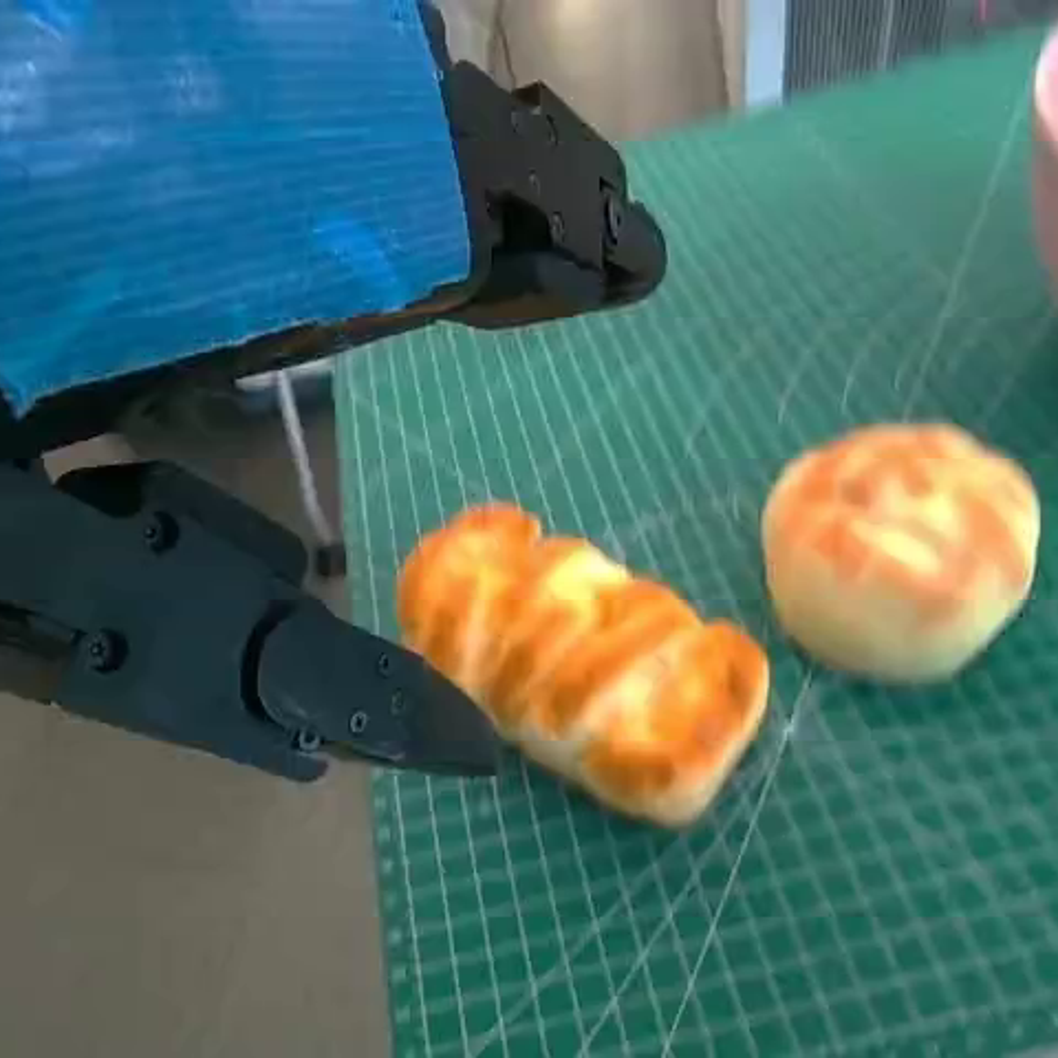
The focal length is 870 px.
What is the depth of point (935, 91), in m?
0.43
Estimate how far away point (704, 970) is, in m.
0.21
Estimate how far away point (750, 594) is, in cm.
27.6
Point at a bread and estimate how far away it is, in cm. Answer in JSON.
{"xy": [589, 662], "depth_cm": 21.8}
